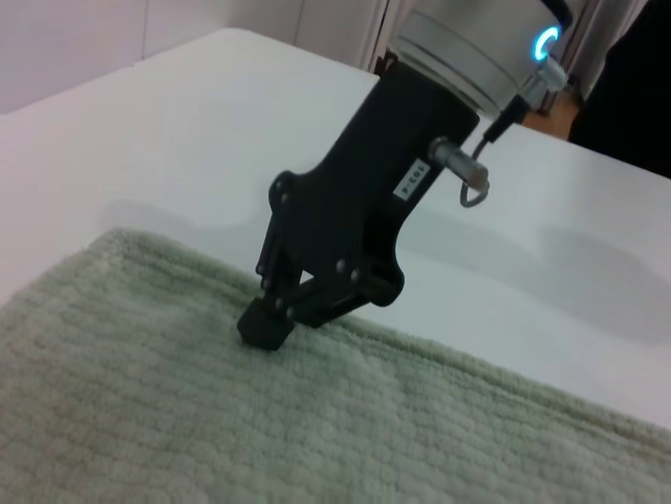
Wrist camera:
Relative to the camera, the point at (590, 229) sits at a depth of 51cm.
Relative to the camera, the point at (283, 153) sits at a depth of 50cm.
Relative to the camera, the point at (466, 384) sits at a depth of 31cm.
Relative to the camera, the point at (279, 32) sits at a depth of 86cm.
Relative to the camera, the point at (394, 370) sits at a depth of 31cm.
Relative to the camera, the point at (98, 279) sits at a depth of 31cm.
